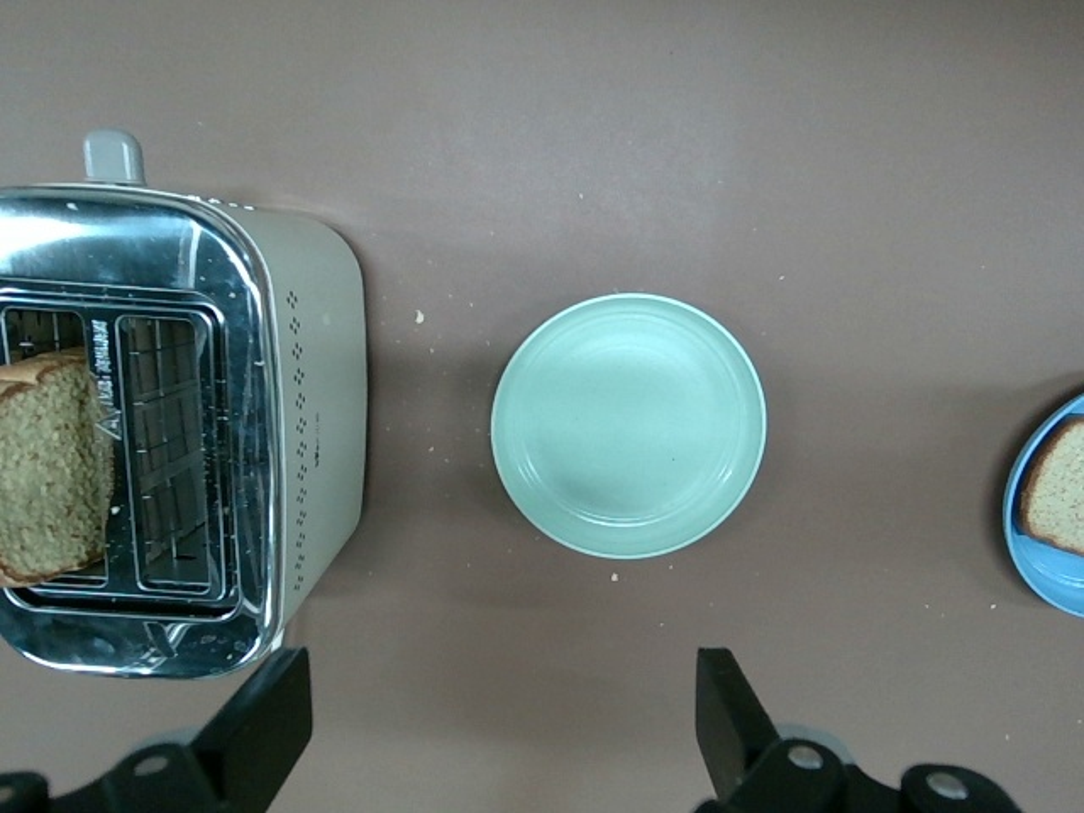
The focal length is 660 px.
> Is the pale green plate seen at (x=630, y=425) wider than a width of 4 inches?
yes
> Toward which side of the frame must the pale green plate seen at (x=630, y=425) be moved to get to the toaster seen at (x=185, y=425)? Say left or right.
left
